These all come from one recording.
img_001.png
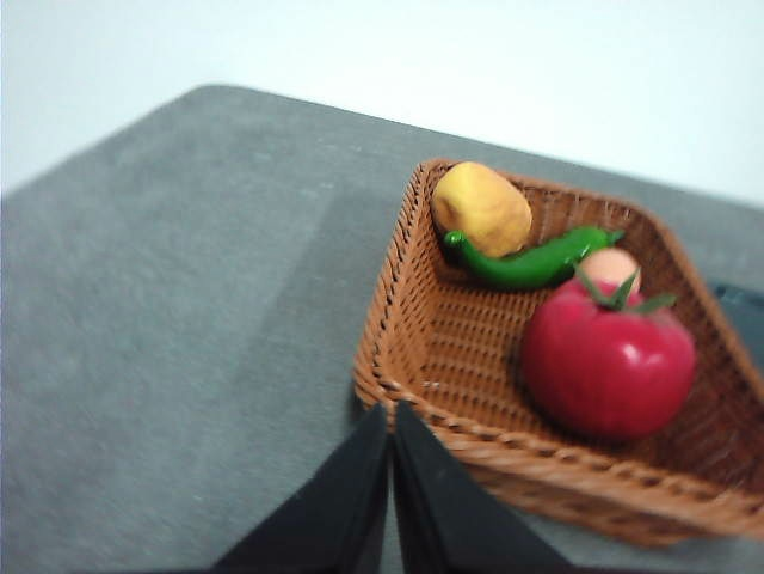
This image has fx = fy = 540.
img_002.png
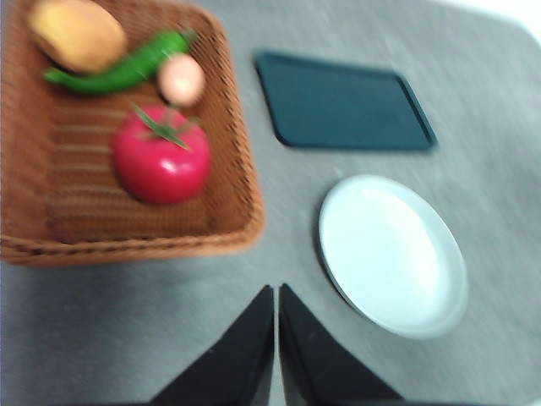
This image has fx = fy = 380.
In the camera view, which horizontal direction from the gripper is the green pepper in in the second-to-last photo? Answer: Right
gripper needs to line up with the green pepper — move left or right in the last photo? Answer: Left
